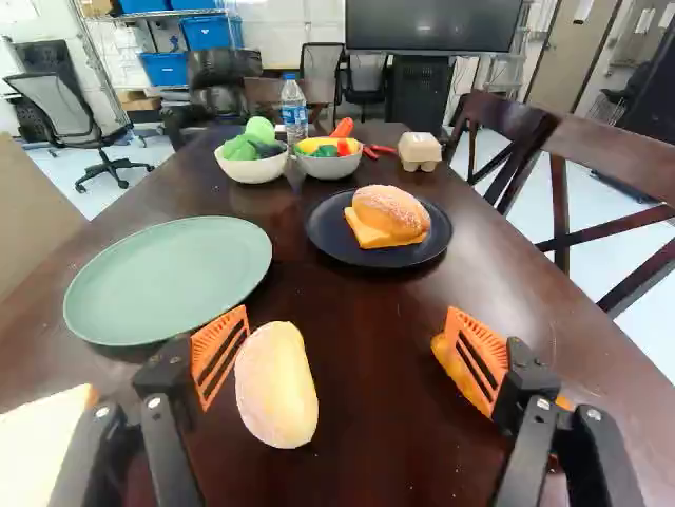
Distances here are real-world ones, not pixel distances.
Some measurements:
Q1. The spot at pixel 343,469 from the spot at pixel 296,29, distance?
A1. about 419.0 cm

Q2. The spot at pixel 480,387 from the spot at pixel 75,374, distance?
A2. about 36.1 cm

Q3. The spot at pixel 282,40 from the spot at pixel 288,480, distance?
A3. about 420.0 cm

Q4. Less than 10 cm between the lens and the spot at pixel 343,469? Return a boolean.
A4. false

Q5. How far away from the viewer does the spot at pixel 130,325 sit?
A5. about 27.8 cm

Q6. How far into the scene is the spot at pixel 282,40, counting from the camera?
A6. about 308.8 cm

